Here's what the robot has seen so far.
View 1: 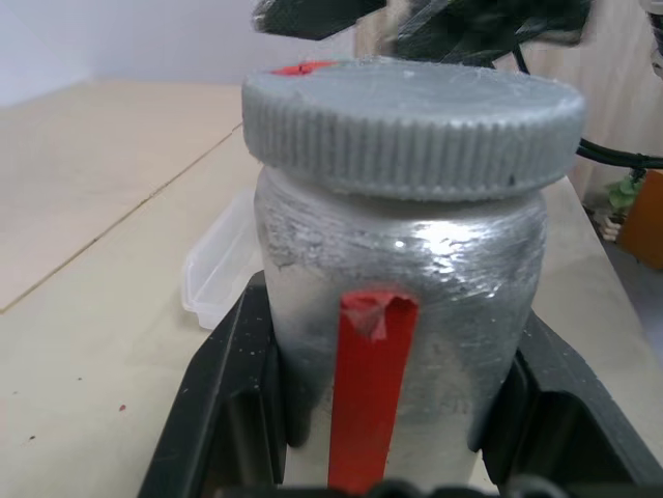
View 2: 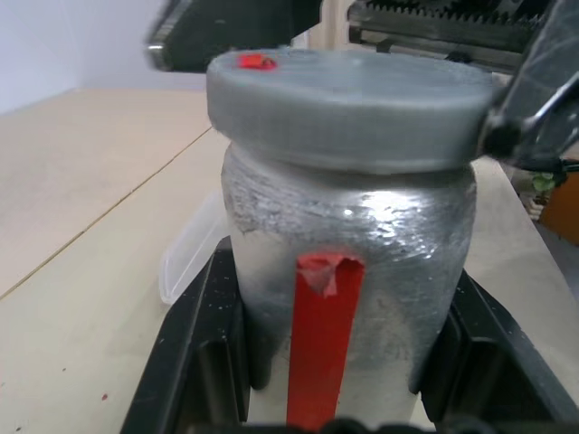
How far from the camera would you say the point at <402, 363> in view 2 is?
It's roughly 6.3 cm from the lens.
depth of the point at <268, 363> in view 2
It's roughly 6.7 cm from the lens.
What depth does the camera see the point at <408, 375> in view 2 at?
I'd say 6.5 cm.
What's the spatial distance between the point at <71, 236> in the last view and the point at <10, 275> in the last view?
Somewhere around 5.3 cm.
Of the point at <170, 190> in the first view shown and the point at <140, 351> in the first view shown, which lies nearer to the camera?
Pretty sure it's the point at <140, 351> in the first view shown.
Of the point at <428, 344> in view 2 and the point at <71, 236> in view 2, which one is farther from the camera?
Looks like the point at <71, 236> in view 2.
